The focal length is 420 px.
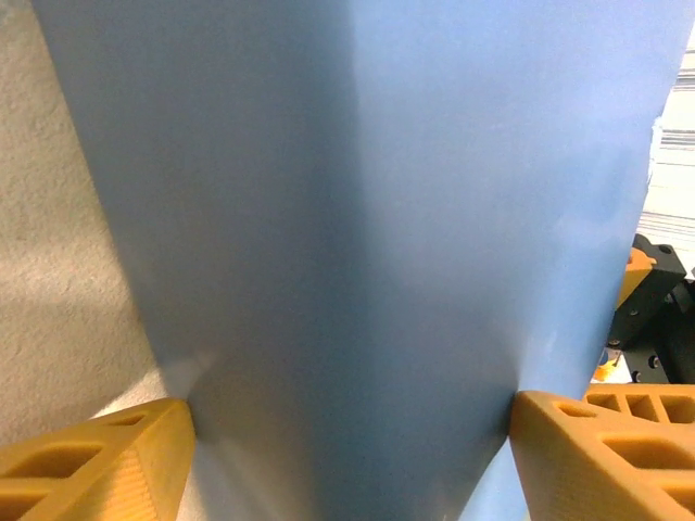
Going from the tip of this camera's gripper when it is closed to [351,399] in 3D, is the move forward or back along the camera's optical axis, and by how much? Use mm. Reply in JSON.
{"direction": "back", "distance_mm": 29}

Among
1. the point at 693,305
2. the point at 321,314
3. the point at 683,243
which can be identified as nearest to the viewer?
the point at 321,314

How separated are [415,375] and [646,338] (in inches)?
8.31

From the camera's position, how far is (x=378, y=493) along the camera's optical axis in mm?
73

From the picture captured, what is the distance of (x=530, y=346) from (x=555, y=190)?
36mm

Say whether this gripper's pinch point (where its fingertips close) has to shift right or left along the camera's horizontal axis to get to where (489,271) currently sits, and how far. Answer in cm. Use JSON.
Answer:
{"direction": "right", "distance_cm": 2.5}

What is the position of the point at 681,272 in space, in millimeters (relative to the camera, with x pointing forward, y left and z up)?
(192, -156, -7)

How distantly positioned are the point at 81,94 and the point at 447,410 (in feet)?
0.28

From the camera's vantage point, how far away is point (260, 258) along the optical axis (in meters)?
0.06

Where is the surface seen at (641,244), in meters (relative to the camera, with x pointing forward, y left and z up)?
(0.204, -0.145, 0.006)

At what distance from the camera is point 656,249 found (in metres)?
0.20

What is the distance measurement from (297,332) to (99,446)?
0.136ft

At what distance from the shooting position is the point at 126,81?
0.06 m

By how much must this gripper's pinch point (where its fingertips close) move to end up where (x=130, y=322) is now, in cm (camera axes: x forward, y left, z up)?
(0.4, 5.0, 1.9)

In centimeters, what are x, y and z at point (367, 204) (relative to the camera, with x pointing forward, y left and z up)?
(5.4, -0.3, 0.7)

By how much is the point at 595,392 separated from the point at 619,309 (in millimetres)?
75

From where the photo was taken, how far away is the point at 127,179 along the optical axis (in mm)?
74

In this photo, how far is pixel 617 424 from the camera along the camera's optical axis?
0.07 meters

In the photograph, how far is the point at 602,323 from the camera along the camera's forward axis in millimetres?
145

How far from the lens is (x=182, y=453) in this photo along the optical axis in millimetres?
90

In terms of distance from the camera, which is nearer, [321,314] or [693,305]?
[321,314]

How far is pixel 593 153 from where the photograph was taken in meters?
0.10

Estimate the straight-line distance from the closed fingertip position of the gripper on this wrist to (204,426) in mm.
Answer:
32

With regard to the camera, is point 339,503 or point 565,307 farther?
point 565,307

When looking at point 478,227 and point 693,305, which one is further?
point 693,305

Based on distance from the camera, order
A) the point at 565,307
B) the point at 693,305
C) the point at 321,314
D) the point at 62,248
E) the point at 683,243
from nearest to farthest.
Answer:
the point at 321,314, the point at 62,248, the point at 565,307, the point at 693,305, the point at 683,243
